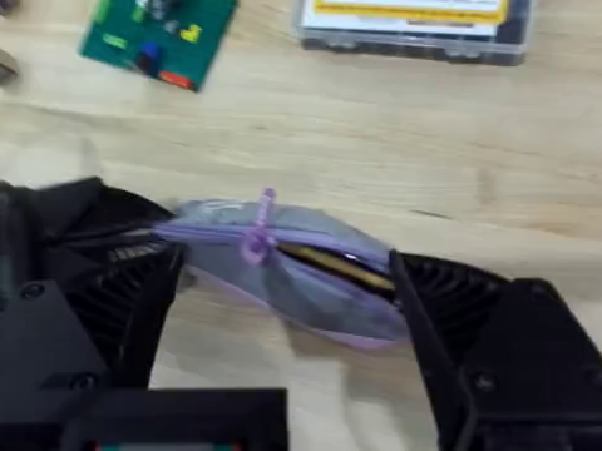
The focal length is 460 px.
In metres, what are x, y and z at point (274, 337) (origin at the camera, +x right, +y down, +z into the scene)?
(-0.024, 0.099, 0.405)

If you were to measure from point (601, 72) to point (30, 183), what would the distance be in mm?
556

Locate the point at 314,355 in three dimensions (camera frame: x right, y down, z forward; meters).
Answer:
(0.011, 0.111, 0.395)

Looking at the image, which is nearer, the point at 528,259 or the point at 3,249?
the point at 3,249

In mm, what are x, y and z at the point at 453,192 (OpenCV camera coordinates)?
(127, -28, 389)

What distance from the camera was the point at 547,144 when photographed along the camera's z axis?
1.241 ft

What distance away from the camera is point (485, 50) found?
0.373m

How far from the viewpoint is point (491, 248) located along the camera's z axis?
375 mm

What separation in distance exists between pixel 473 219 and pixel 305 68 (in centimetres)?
20.7

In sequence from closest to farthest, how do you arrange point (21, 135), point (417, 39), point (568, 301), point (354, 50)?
point (568, 301), point (417, 39), point (354, 50), point (21, 135)

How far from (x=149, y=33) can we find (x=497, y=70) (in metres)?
0.344

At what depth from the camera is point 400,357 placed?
37.9 cm

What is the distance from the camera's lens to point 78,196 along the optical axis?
0.338 metres

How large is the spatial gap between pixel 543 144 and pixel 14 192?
405 millimetres

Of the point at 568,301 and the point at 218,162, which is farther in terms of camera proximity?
the point at 218,162

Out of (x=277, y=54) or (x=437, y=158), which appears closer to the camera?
(x=437, y=158)

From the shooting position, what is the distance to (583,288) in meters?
0.356

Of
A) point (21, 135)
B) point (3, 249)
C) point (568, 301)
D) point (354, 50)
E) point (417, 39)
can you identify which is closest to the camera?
point (3, 249)

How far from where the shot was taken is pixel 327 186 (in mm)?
415

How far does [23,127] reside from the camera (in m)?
0.505

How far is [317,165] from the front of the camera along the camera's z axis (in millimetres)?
419

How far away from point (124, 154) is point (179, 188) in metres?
0.077

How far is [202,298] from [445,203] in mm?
233
